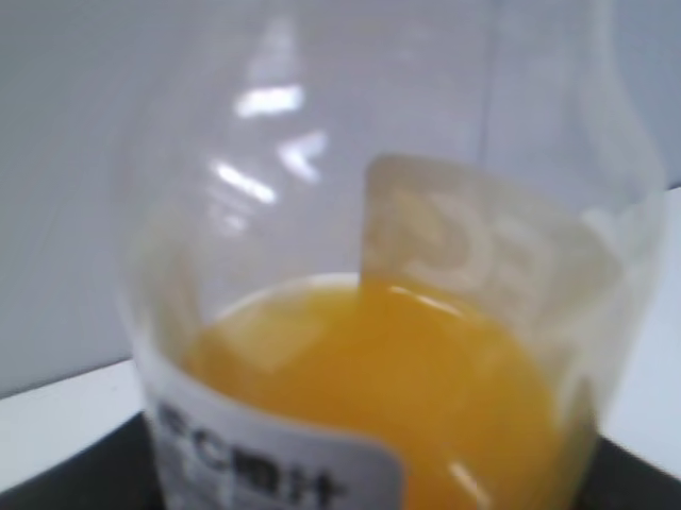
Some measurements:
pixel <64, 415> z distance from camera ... 26 centimeters
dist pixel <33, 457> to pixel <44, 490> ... 22 centimeters
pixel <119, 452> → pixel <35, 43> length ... 21 centimeters
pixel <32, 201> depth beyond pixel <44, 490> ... 19 centimeters
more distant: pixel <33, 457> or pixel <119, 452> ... pixel <33, 457>
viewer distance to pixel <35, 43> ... 22 centimeters
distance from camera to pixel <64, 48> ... 23 centimeters
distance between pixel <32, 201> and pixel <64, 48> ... 7 centimeters
